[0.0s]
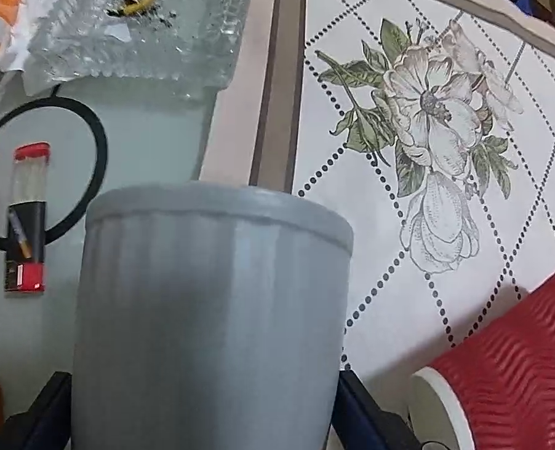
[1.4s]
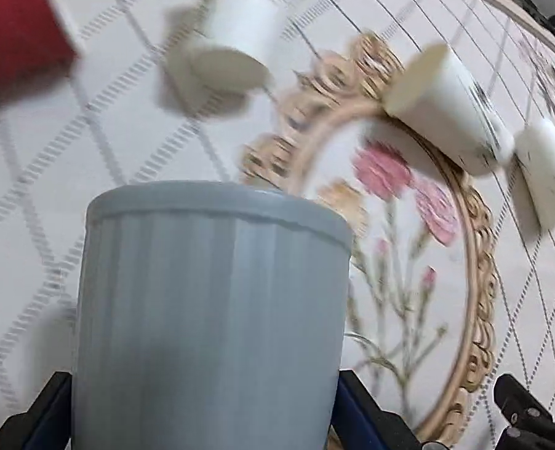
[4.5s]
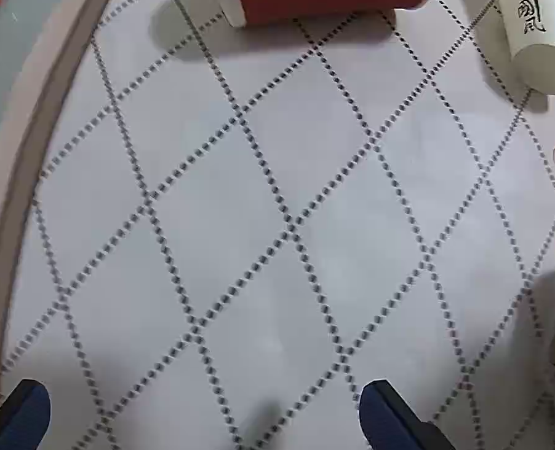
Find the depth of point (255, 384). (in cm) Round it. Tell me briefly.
That's 15 centimeters.
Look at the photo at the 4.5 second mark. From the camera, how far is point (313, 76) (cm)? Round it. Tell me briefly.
Estimated at 19 centimeters.
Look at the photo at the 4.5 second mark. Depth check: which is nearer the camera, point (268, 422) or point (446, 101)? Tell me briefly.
Point (268, 422) is closer.
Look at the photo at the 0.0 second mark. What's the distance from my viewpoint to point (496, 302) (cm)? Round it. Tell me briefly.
18 centimeters.
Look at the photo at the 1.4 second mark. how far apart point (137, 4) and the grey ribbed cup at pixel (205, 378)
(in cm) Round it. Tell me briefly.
28 centimeters or so.
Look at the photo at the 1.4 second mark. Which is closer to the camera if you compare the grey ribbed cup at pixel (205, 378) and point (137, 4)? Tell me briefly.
That would be the grey ribbed cup at pixel (205, 378).
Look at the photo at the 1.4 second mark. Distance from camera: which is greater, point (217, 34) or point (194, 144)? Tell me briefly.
Point (194, 144), it's more distant.
